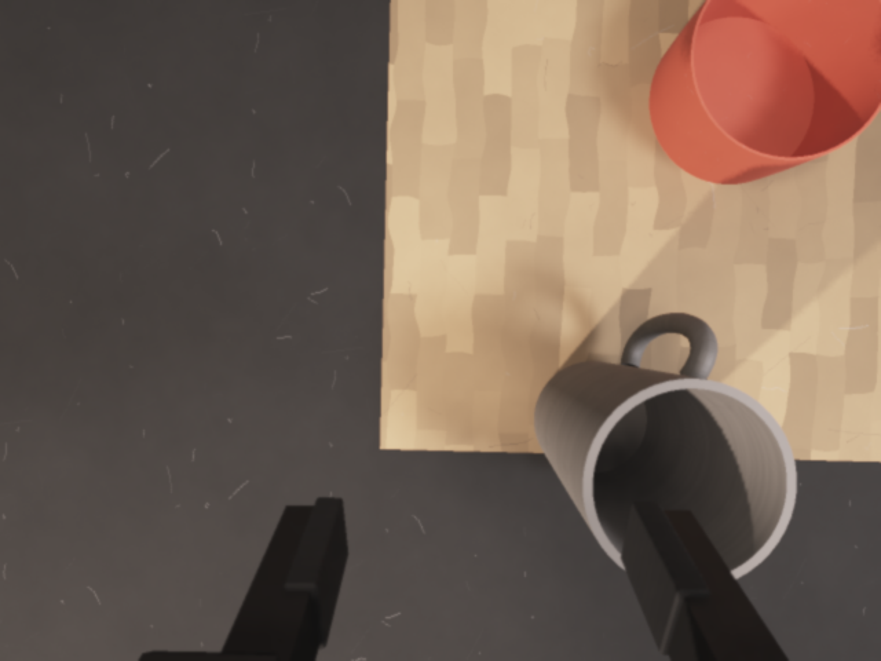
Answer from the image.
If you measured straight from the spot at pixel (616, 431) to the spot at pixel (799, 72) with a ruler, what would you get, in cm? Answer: 23.7
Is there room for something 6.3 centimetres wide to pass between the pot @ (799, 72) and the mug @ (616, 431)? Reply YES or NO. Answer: YES
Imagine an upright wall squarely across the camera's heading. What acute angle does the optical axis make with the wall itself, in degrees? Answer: 2
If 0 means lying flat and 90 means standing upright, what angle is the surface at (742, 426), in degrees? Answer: 88
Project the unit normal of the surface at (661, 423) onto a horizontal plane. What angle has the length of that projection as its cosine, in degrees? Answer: 3
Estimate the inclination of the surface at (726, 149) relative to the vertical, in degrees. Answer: 0
